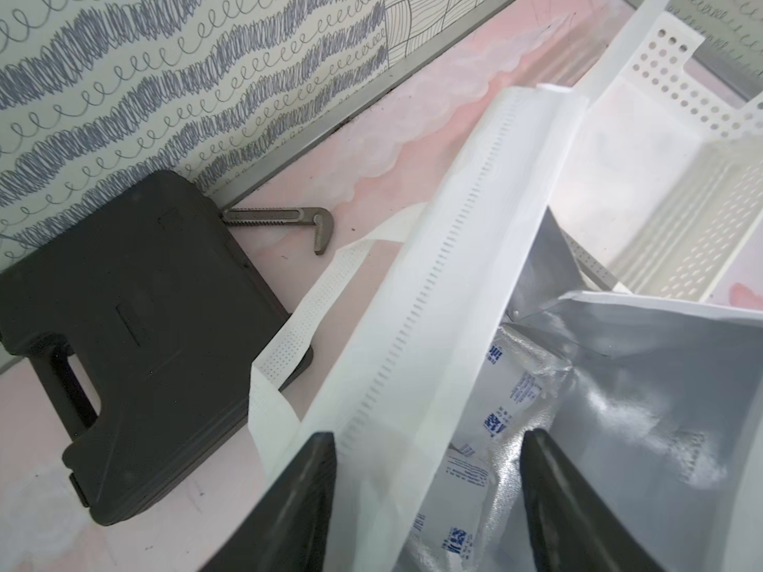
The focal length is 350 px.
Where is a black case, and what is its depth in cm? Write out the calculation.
Pixel: (143, 292)
Edges: (67, 231), (213, 450)
Apparent span = √((213 − 67)² + (450 − 231)²) = 263 px
Physical span ≈ 23.1 cm
Depth = focal length × physical span ÷ apparent span = 350 × 23.1 ÷ 263 = 30.7 cm
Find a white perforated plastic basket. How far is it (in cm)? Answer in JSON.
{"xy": [678, 167], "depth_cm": 43.9}
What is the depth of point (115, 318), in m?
0.300
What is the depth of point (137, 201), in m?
0.330
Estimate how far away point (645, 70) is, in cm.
44.8
